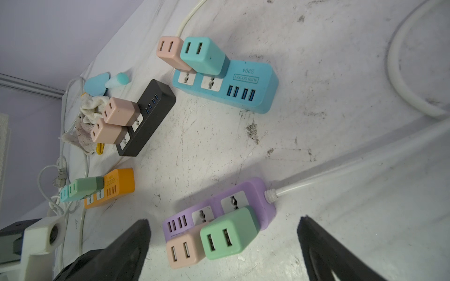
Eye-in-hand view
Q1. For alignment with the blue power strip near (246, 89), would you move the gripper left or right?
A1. Right

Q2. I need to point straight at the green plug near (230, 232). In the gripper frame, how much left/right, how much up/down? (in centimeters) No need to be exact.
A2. Right by 1 cm, down by 5 cm

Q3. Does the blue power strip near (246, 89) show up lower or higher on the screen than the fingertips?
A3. Higher

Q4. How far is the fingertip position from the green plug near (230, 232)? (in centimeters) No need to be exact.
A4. 5 cm

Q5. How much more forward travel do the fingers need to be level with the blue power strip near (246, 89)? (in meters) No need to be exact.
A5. 0.13 m

